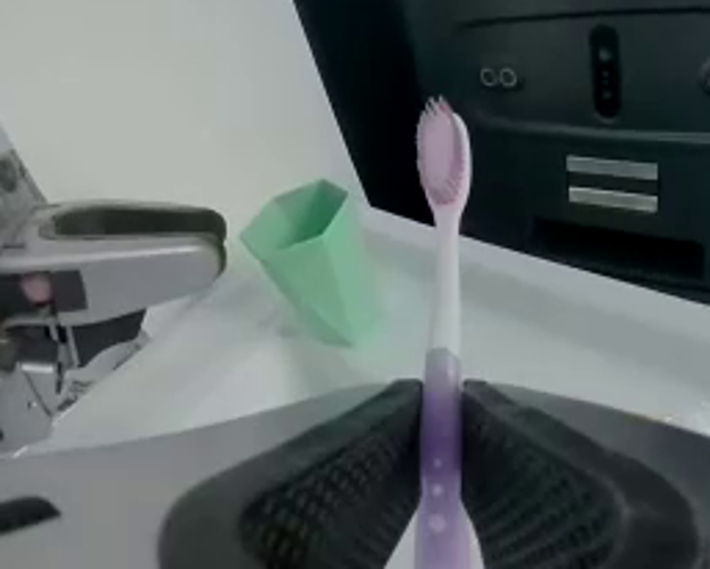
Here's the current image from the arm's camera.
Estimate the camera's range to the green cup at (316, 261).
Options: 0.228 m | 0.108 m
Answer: 0.228 m
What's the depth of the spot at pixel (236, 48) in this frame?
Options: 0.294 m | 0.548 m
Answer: 0.294 m
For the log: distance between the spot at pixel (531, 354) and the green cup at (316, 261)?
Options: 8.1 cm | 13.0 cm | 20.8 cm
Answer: 13.0 cm
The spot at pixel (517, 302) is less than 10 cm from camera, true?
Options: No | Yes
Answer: No
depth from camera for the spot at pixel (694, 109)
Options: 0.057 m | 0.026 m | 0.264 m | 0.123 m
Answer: 0.264 m
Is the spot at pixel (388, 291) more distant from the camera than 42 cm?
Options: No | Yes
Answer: No
